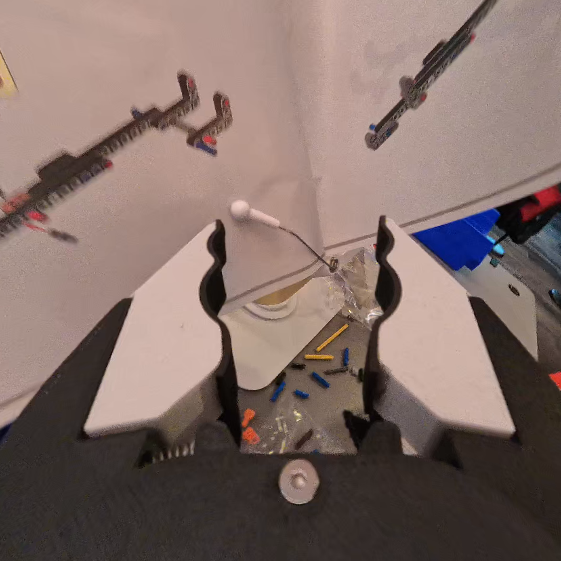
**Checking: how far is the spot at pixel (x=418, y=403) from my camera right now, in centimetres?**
The range from the camera to the spot at pixel (x=418, y=403) is 6.4 centimetres.

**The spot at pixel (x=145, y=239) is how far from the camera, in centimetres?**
The range from the camera to the spot at pixel (x=145, y=239) is 16.0 centimetres.

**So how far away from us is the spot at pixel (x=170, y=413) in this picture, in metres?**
From where the picture was taken, the spot at pixel (x=170, y=413) is about 0.066 metres away.

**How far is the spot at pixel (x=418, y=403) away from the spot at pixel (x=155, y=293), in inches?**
The spot at pixel (x=418, y=403) and the spot at pixel (x=155, y=293) are 2.8 inches apart.

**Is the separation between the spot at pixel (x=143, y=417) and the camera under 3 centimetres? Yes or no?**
no

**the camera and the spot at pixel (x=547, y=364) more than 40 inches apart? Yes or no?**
yes

